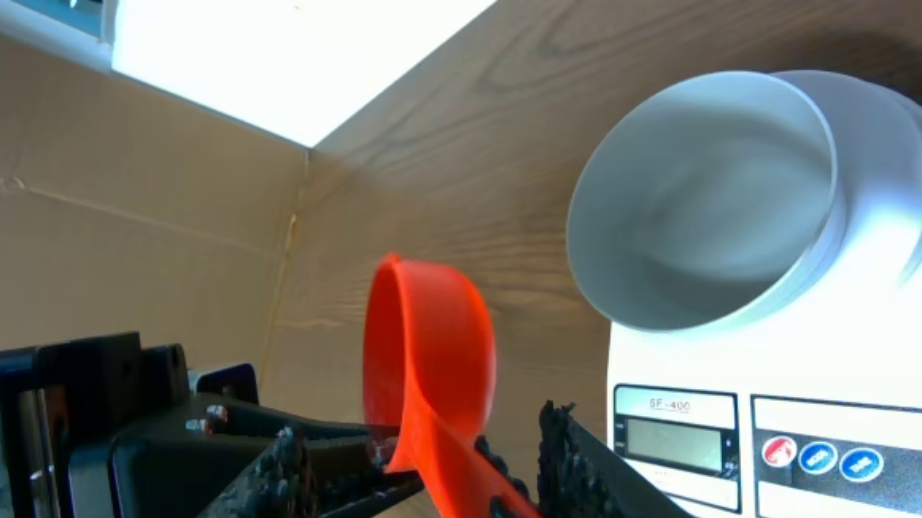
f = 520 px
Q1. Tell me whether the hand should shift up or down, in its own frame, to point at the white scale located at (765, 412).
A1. Down

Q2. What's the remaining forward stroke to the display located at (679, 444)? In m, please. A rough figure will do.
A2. 0.14 m

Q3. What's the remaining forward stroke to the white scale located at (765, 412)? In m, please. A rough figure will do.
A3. 0.12 m

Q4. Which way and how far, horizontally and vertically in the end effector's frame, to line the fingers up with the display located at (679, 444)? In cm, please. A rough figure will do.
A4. 14 cm right and 11 cm down

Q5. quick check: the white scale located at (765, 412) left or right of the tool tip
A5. Right

